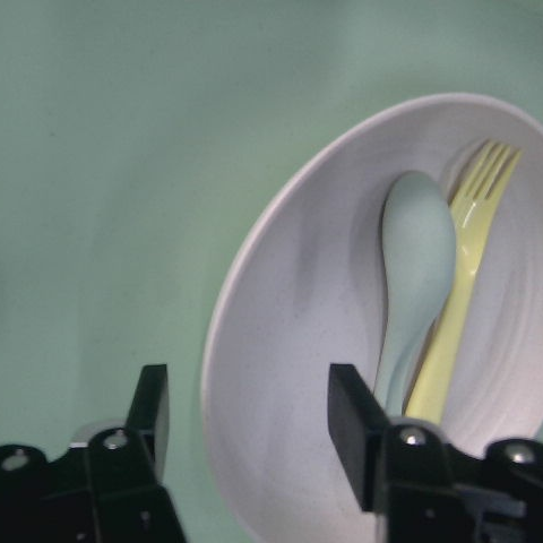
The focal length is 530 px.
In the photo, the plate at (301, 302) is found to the right of the gripper.
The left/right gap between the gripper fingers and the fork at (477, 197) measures 9.5 centimeters right.
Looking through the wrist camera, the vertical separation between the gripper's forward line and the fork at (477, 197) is 5.5 centimeters up.
